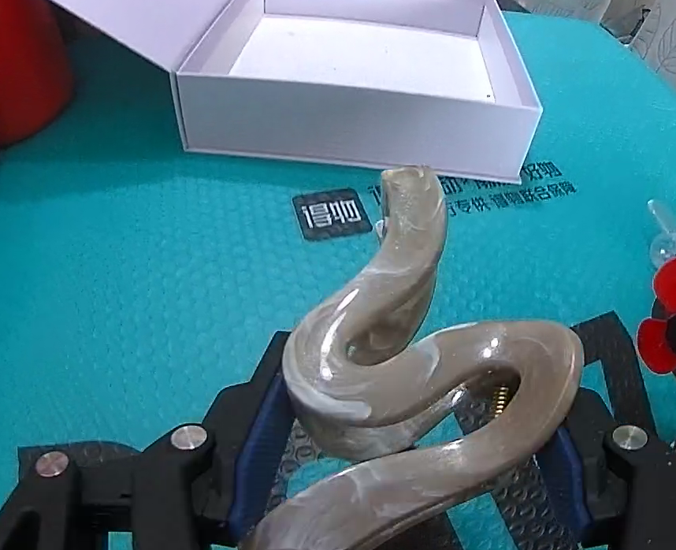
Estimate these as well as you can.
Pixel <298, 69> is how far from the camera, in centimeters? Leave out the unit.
35.9
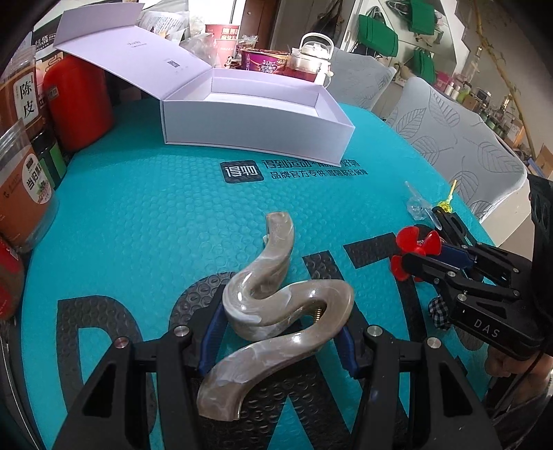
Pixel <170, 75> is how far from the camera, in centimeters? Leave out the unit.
19.8
